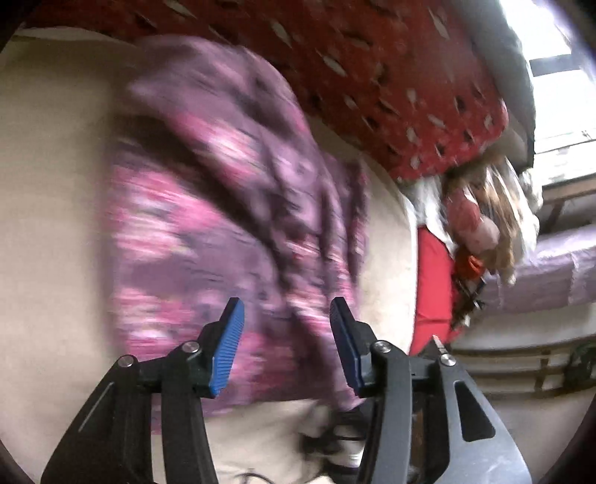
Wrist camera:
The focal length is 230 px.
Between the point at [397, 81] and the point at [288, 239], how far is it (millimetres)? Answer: about 308 millimetres
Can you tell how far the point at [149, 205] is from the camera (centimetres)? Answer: about 12.4 centimetres
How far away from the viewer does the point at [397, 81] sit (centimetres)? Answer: about 25.8 centimetres
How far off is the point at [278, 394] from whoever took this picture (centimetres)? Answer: about 15.3 centimetres
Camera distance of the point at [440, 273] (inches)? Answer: about 22.2 inches
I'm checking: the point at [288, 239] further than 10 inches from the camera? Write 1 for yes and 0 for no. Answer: 0
